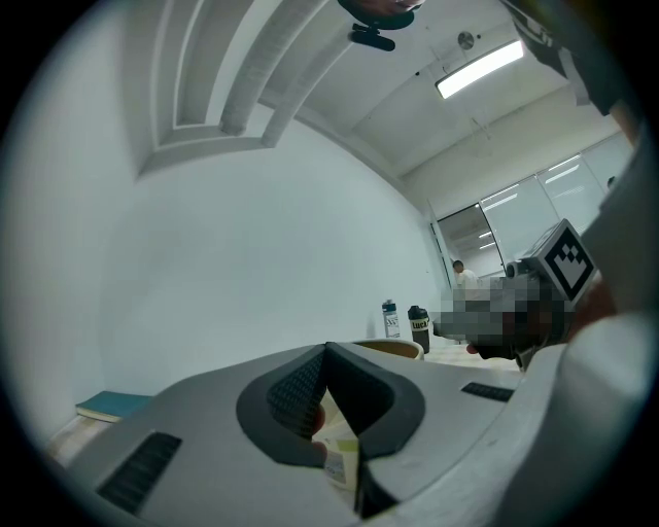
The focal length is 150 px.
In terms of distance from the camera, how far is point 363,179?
51.72 inches

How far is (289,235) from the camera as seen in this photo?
647 millimetres

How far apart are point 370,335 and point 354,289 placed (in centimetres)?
26.1

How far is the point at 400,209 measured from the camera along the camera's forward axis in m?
1.690

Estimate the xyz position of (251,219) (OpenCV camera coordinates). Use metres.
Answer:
(-0.307, -0.172, 0.557)

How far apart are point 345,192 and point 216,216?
82.9cm

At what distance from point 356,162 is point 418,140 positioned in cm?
177.9

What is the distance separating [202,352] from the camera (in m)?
0.336

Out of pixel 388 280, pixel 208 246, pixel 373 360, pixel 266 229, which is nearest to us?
pixel 373 360

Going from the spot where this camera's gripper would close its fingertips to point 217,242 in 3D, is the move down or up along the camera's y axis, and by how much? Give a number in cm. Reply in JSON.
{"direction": "up", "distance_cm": 12.5}

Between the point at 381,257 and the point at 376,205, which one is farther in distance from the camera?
the point at 376,205

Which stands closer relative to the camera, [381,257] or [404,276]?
[381,257]

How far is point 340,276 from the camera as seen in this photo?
76.3 cm

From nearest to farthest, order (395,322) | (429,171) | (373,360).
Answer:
(373,360)
(395,322)
(429,171)

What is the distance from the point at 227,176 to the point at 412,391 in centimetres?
78.8

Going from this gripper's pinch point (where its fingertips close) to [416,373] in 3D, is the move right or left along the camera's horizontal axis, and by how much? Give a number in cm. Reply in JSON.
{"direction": "right", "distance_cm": 3.3}

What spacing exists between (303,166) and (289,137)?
0.280m

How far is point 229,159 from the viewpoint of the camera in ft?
1.808

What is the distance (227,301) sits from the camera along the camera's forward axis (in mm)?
429

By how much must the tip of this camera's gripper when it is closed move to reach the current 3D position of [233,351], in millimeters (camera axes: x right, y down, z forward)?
(-305, 216, 281)

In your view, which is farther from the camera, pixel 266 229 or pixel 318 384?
pixel 266 229

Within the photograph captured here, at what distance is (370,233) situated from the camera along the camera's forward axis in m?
1.070

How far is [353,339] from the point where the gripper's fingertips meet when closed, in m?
0.670

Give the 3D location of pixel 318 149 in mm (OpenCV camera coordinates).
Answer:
(-87, -858, 1011)

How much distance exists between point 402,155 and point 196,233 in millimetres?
3207

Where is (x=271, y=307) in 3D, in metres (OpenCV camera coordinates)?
(-0.206, 0.153, 0.512)

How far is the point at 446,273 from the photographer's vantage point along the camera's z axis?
2.354 m
